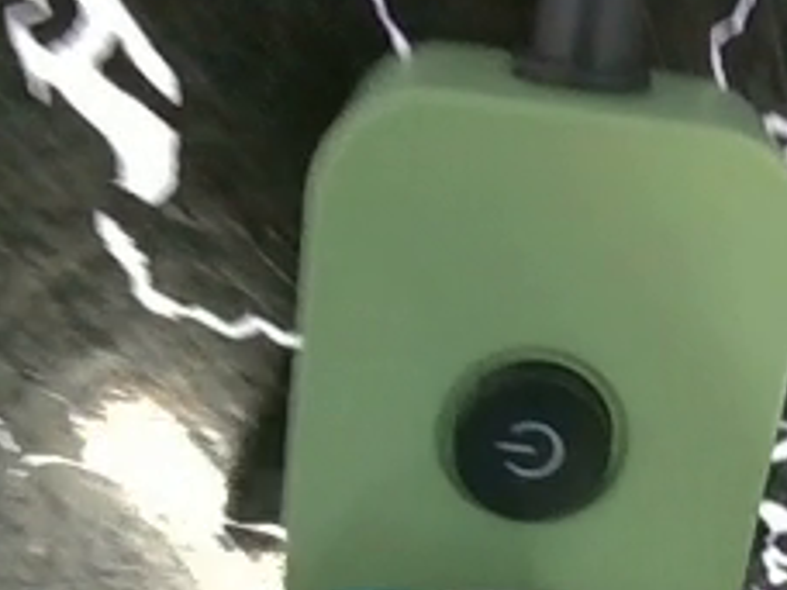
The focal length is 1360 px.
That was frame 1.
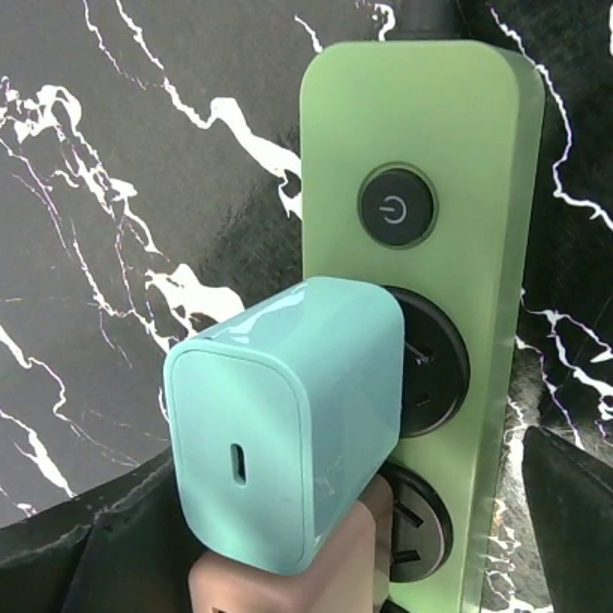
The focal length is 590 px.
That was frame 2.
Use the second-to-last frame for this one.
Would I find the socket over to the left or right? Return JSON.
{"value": "right"}
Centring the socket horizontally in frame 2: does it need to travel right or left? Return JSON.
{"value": "left"}
